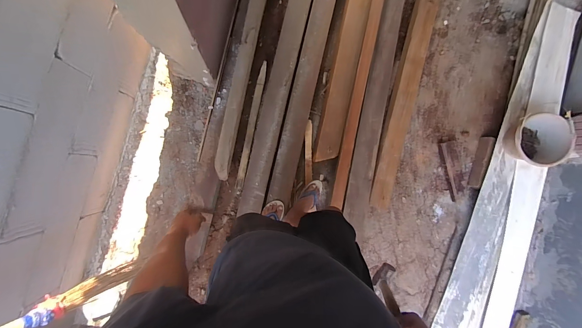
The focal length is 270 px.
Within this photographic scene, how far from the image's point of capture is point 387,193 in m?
1.560

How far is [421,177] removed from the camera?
5.759 feet

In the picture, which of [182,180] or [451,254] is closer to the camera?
[182,180]

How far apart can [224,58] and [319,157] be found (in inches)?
28.38

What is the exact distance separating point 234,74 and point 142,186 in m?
0.805

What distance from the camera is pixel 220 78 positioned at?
4.606 feet

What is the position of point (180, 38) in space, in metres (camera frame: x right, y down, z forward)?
(-0.402, -0.455, 0.982)

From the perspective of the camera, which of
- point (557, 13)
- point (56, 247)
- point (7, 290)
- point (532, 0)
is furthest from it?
point (532, 0)

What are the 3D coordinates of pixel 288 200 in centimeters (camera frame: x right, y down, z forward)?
(-1.4, 19.3, 143.7)

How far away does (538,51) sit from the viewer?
1.730 metres

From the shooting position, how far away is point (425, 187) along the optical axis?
69.18 inches

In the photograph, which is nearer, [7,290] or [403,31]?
[7,290]

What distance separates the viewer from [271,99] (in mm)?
1447

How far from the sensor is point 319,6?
1509 mm

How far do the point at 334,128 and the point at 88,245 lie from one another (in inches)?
55.97

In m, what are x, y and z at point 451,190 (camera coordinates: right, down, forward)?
(1.059, 0.172, 1.776)

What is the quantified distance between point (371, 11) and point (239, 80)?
0.830m

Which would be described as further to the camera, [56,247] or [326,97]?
[326,97]

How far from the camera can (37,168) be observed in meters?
0.925

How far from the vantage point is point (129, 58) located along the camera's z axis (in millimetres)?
1289

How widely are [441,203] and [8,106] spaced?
2.127 m

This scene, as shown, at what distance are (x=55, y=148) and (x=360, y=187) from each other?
4.455 feet

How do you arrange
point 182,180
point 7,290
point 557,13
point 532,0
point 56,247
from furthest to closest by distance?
point 532,0 > point 557,13 > point 182,180 > point 56,247 > point 7,290
